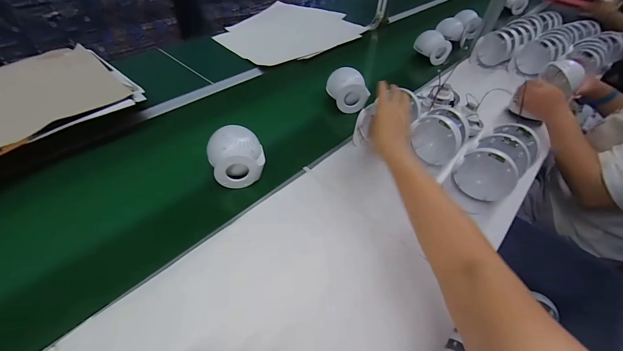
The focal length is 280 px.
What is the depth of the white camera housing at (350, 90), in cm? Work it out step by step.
Endpoints: (334, 70), (361, 109)
True size ≈ 13.3 cm
Size in the image = √((361 - 334)² + (109 - 70)²) = 47 px
Distance from the camera = focal length × true size / size in the image = 280 × 13.3 / 47 = 79.2 cm
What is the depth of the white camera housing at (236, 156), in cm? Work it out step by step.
Endpoints: (236, 124), (236, 189)
True size ≈ 13.2 cm
Size in the image = 189 - 124 = 65 px
Distance from the camera = focal length × true size / size in the image = 280 × 13.2 / 65 = 56.9 cm
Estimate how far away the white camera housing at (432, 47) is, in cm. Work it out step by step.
Endpoints: (419, 35), (446, 59)
True size ≈ 13.3 cm
Size in the image = √((446 - 419)² + (59 - 35)²) = 36 px
Distance from the camera = focal length × true size / size in the image = 280 × 13.3 / 36 = 103.4 cm
